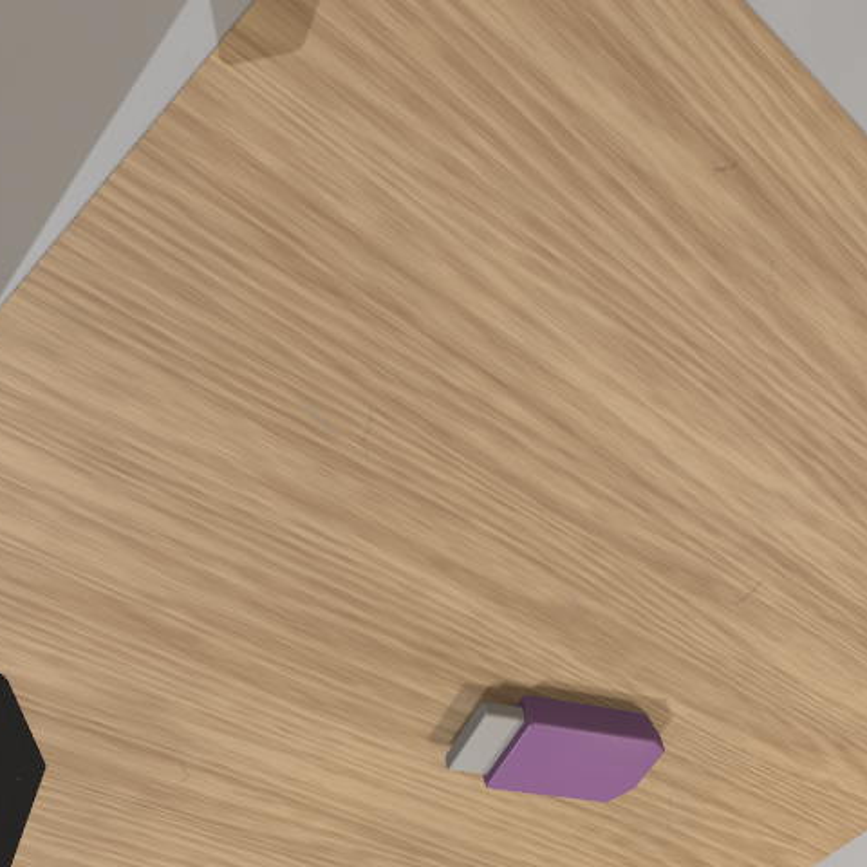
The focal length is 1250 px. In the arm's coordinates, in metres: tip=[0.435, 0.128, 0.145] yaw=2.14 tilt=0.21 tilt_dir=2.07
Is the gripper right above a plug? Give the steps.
Plug: at (557, 748)
Where the gripper would land: (373, 279)
Error right in the picture: about 0.027 m
Error up in the picture: about -0.127 m
Picture right, in the arm's axes = (cos(yaw), sin(yaw)) = (cos(2.14), sin(2.14)) = (-0.539, 0.842)
Picture up, in the arm's axes = (-sin(yaw), cos(yaw)) = (-0.842, -0.539)
Move = error right * picture right + error up * picture up = 0.027 * (-0.539, 0.842) + (-0.127) * (-0.842, -0.539) = (0.092, 0.091) m
New position = tip + move = (0.435, 0.128) + (0.092, 0.091) = (0.527, 0.219) m
Length of the move = sqrt(0.092^2 + 0.091^2) = 0.129 m
Lined up (within 0.02 m)? 0.129 >= 0.02, so no
